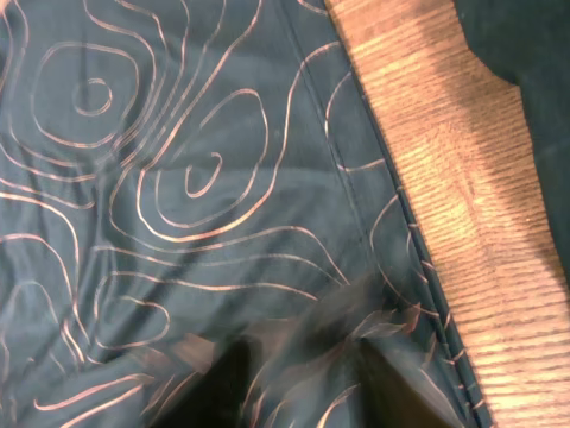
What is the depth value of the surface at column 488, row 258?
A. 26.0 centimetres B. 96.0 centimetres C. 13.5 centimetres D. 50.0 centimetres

C

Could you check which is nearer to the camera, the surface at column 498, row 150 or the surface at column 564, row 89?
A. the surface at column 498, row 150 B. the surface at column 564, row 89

B

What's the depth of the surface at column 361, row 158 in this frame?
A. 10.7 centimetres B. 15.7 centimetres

B

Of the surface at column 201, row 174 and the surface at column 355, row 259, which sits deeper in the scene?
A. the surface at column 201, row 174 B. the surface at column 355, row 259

A

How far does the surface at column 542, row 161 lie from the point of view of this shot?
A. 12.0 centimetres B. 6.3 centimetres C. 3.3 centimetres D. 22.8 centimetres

A

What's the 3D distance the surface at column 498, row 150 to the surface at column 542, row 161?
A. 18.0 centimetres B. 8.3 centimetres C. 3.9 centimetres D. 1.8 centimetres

D

